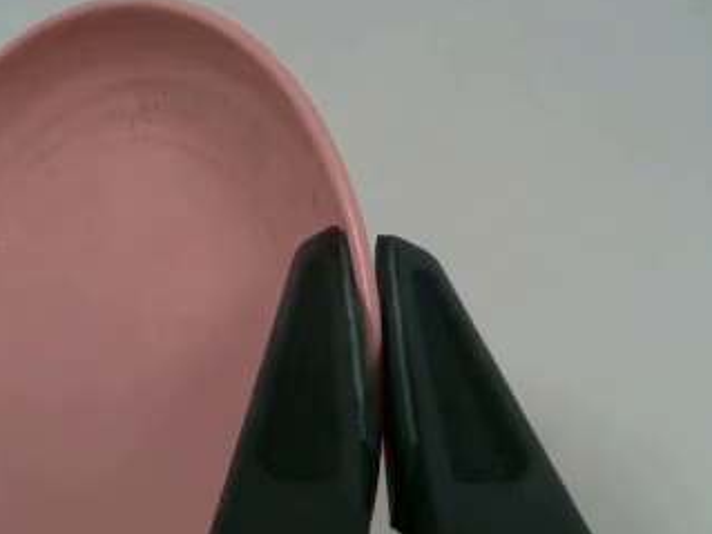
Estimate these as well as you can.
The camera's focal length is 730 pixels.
The distance from the camera to the plate at (90, 325) is 17 centimetres.
The distance from the camera to the point at (550, 79) is 53 centimetres.
The distance from the camera to the point at (284, 454) is 8 centimetres.
The distance from the camera to the point at (704, 77) is 53 centimetres.
The distance from the camera to the point at (228, 311) is 15 centimetres.
